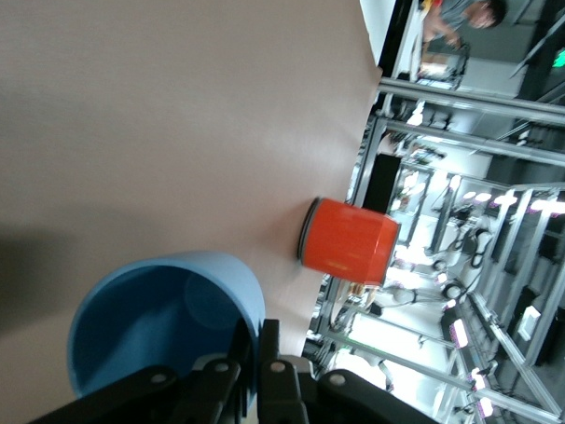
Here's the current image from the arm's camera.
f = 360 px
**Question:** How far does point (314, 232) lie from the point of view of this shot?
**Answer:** 0.818 m

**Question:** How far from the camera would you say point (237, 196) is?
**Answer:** 0.464 m

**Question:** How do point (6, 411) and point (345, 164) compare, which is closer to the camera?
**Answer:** Point (6, 411)

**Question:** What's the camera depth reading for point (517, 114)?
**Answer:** 1.064 m

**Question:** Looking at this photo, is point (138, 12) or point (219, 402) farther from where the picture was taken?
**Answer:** Point (138, 12)

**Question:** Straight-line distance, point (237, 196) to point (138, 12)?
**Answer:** 0.251 m

